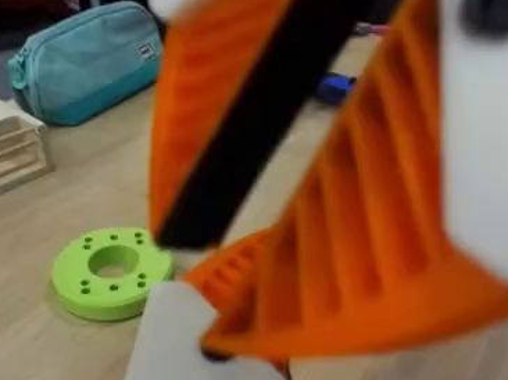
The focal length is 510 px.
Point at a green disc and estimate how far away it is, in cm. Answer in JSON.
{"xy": [107, 269], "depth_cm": 40.1}
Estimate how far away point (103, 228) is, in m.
0.445
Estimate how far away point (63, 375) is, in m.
0.325
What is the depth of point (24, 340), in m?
0.344
